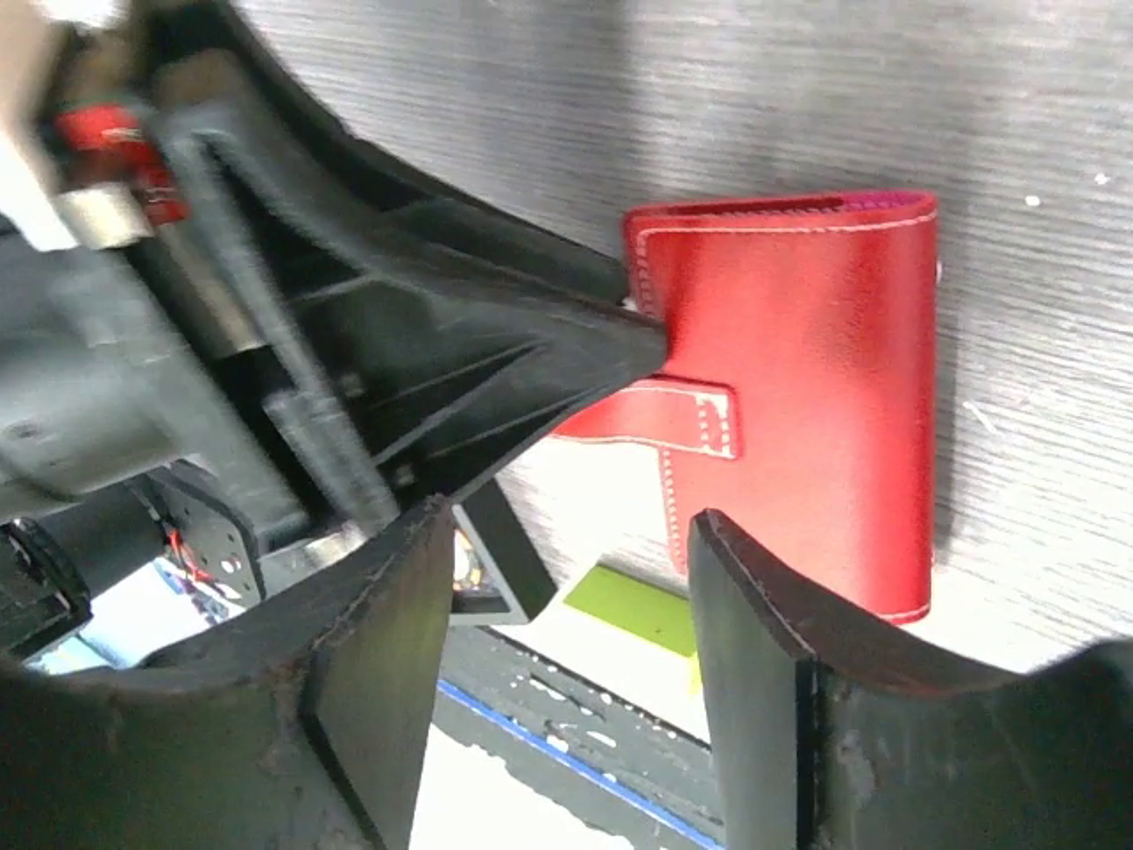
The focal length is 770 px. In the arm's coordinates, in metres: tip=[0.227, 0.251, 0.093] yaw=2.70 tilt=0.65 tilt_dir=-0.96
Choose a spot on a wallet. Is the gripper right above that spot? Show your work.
Wallet: at (781, 415)
Where the gripper would land: (702, 390)
Gap right in the image ≈ 0.020 m
Gap up in the image ≈ 0.000 m
Image right, in the arm's axes = (cos(yaw), sin(yaw)) = (cos(2.70), sin(2.70)) = (-0.904, 0.427)
Image up, in the arm's axes = (-sin(yaw), cos(yaw)) = (-0.427, -0.904)
Move = gap right × image right + gap up × image up = 0.020 × (-0.904, 0.427) + 0.000 × (-0.427, -0.904) = (-0.018, 0.009) m
Goal = tip + move = (0.227, 0.251) + (-0.018, 0.009) = (0.209, 0.260) m
Length of the move = √((-0.018)² + 0.009²) = 0.02012 m
Lined up (within 0.02 m)? 0.02012 ≥ 0.02, so no
